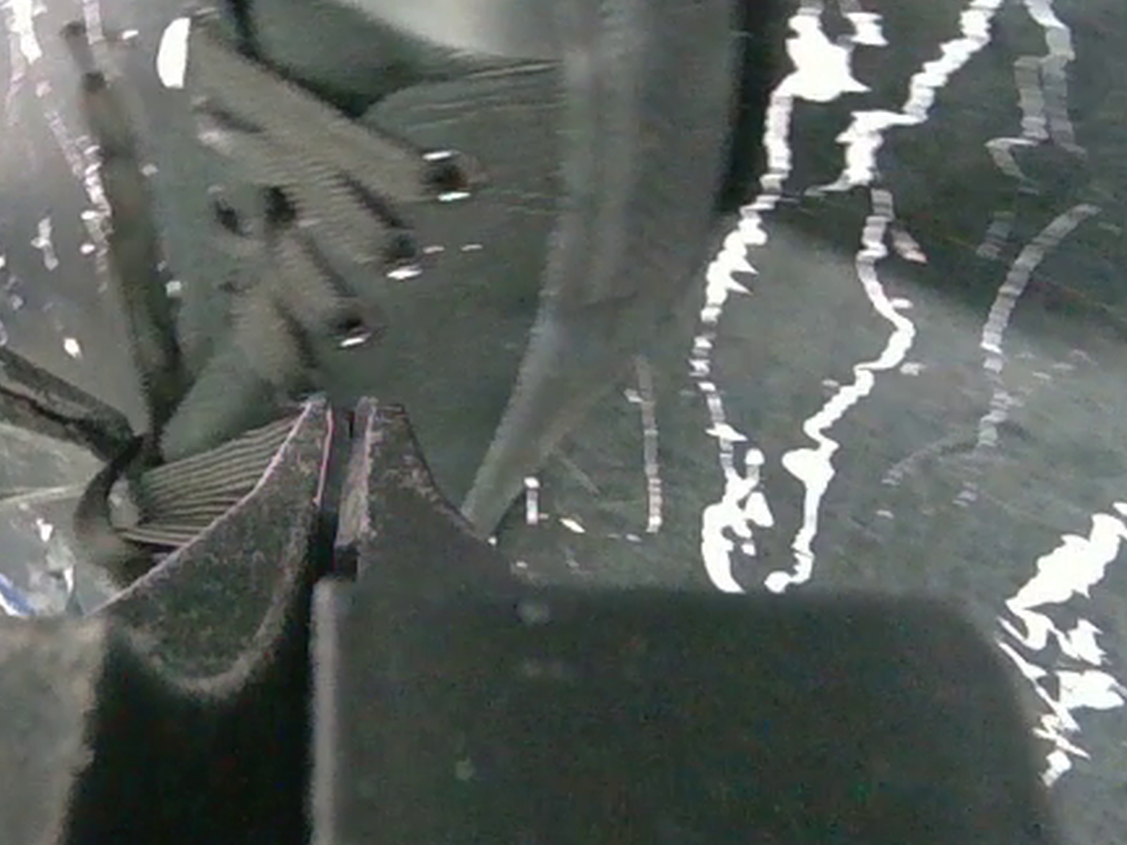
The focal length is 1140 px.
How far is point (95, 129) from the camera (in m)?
0.275
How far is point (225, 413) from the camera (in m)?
0.179
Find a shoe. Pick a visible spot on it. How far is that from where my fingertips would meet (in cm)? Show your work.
Where the fingertips would meet: pixel (351, 428), depth ~ 14.9 cm
Shoe: pixel (468, 84), depth ~ 14.3 cm
Ahead = object depth - fingertip depth = 14.3 - 14.9 = -0.6 cm
Right of the fingertips ~ 1.5 cm
Down from the fingertips ~ -4.4 cm
Distance = sqrt(ahead**2 + right**2 + down**2) = sqrt((-0.6)**2 + 1.5**2 + (-4.4)**2) = 4.7 cm
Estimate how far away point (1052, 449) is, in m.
0.162
